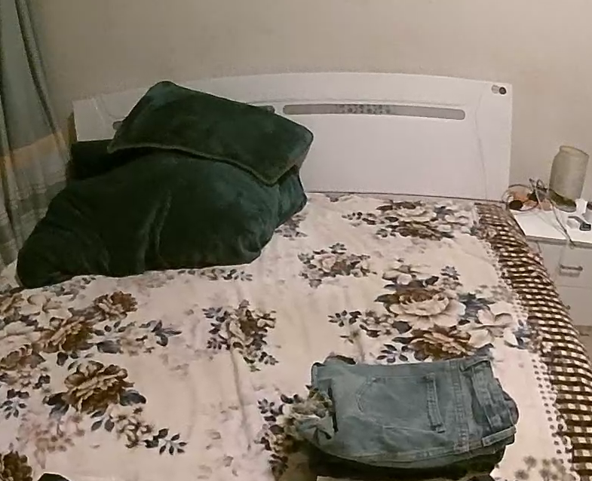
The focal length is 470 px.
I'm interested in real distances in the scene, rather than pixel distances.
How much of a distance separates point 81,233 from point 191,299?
0.448m

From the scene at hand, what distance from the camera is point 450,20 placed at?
150.9 centimetres

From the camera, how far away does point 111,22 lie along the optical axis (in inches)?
64.43

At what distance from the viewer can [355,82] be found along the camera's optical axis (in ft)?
5.356

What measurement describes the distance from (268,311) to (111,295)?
446 millimetres

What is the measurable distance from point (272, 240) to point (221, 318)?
1.304ft

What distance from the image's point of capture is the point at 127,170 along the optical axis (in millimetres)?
1419

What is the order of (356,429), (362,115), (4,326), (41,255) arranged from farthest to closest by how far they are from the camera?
(362,115) → (41,255) → (4,326) → (356,429)

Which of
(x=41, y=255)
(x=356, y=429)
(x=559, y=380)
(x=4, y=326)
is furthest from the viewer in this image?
(x=41, y=255)

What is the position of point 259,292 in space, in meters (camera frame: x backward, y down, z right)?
(-1.161, 0.132, -0.091)

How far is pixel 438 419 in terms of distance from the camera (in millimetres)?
597

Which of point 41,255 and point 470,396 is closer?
point 470,396

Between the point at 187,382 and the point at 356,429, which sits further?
the point at 187,382

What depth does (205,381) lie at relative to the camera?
0.881 meters

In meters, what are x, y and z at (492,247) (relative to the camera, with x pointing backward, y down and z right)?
(-1.338, 0.000, 0.604)

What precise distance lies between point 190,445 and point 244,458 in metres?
0.105

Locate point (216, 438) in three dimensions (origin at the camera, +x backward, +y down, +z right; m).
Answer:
(-0.748, 0.344, -0.139)

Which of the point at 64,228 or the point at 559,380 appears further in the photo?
the point at 64,228

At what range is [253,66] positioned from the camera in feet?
5.512

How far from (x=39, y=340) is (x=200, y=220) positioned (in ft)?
1.800

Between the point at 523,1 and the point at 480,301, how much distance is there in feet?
3.924

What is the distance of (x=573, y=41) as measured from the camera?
1449 mm

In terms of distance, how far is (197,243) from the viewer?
128.1 cm
